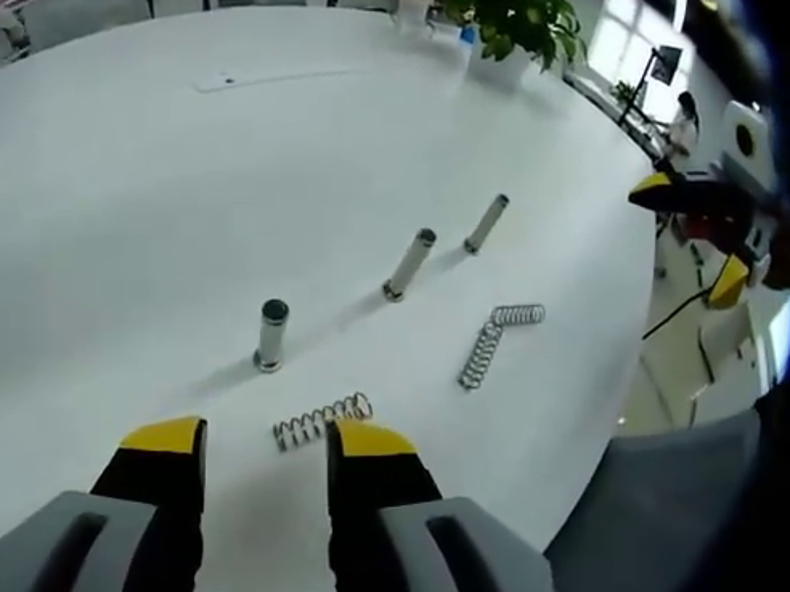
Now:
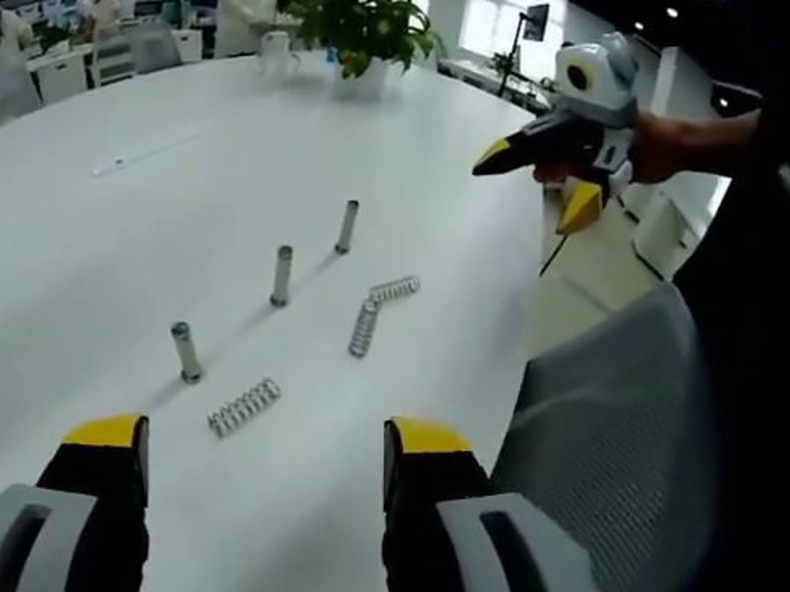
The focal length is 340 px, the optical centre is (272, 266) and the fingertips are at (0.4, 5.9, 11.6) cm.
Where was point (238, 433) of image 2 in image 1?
[305, 450]
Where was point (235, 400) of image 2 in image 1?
[313, 411]
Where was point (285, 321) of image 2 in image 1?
[393, 320]
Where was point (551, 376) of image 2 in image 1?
[626, 465]
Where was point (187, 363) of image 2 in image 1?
[266, 346]
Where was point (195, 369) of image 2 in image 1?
[273, 357]
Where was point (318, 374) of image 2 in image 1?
[418, 400]
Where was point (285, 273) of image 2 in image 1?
[416, 261]
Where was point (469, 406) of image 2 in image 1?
[552, 479]
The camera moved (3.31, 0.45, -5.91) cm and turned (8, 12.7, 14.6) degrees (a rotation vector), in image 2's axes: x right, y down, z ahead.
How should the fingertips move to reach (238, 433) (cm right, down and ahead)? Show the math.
Match in image 1: (305, 450)
Lens distortion: significant, but it mostly cancels in the depth
Without the rotation = (305, 450) rotated by (-8, -12.7, -14.6) degrees = (285, 507)
Shift in y = 507 - 433 = 74 px
Pixels from centre = 507 - 266 = 241 px
Depth = (focal length * move down - pixels from centre * move ahead) / shift = (340 * 0.45 - 241 * (-5.91)) / 74 = (153 - (-1424.31)) / 74 = 1577.31 / 74 = 21.3 cm
Right of the camera ~ -2.3 cm
Down from the camera ~ 11.5 cm
From the fingertips = (right, down, depth) - fingertips = (-2.3, 11.5, 21.3) - (0.4, 5.9, 11.6) = (-2.7, 5.6, 9.7) cm
Between the fingers? no
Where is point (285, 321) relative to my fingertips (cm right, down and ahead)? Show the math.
Match in image 1: (393, 320)
Lens distortion: too large to triangulate
Depth by eye ~ 27.6 cm
Right of the camera = (x - centre x) * depth / focal length = (285 - 272) * 27.6 / 340 = 1.1 cm
Down from the camera = (y - centre y) * depth / focal length = (321 - 266) * 27.6 / 340 = 4.5 cm
From the fingertips = (right, down, depth) - fingertips = (1.1, 4.5, 27.6) - (0.4, 5.9, 11.6) = (0.7, -1.4, 16.0) cm
Between the fingers? no
